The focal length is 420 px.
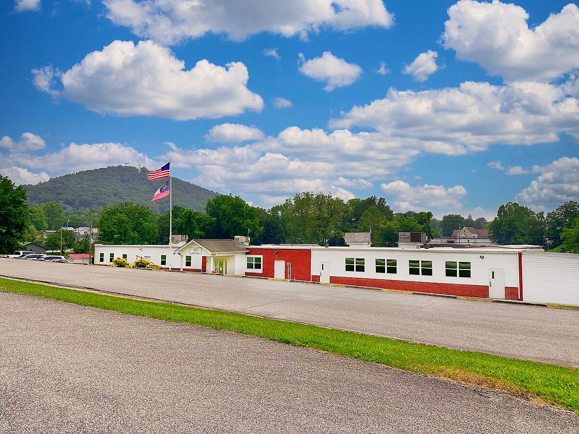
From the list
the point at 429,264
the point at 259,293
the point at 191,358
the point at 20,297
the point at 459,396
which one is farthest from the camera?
the point at 429,264

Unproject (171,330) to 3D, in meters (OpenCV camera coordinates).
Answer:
(-3.27, 3.15, 11.60)

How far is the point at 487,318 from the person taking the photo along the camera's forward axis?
18062 millimetres

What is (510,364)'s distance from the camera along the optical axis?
10.0 metres

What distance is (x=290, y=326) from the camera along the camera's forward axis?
13656 millimetres

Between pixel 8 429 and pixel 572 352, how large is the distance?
553 inches

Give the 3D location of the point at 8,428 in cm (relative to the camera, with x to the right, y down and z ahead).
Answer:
(-388, 293, 579)

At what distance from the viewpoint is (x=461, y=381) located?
27.5 feet

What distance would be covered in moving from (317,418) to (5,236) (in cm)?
5482

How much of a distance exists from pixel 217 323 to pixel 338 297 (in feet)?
37.6

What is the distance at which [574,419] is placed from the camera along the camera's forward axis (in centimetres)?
676

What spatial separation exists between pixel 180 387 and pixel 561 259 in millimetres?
26164

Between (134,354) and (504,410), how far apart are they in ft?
24.0

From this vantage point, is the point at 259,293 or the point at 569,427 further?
the point at 259,293

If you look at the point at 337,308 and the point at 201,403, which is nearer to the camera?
the point at 201,403

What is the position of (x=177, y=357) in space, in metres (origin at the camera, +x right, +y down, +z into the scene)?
(-2.46, 3.07, 9.16)

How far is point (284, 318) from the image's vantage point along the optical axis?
53.1ft

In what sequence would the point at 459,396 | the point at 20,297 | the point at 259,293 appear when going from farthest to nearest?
1. the point at 259,293
2. the point at 20,297
3. the point at 459,396

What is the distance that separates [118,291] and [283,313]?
362 inches

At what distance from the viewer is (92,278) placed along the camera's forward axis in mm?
26562

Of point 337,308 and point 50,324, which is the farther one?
point 337,308

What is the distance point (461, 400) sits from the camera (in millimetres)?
7410

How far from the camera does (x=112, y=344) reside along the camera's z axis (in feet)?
32.4
